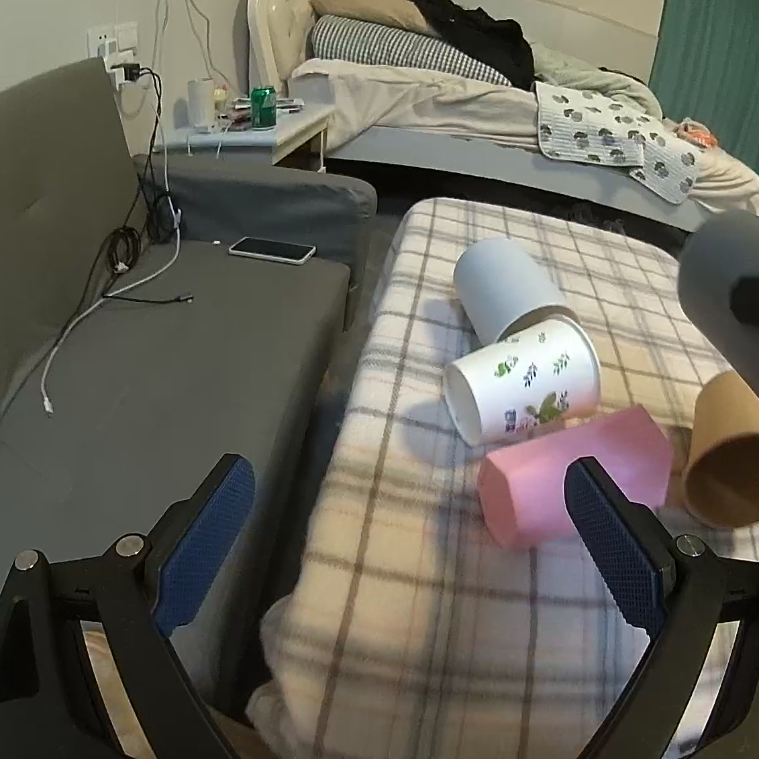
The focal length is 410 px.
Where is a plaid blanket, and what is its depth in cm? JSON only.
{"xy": [417, 639], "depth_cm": 16.0}
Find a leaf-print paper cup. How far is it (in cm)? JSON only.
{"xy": [541, 375], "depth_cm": 22.2}
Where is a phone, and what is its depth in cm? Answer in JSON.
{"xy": [257, 248], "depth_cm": 74.7}
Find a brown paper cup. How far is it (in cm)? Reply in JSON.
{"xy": [742, 472], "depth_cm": 22.4}
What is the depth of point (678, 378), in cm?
31.5
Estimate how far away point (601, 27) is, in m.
1.897
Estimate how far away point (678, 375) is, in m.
0.318
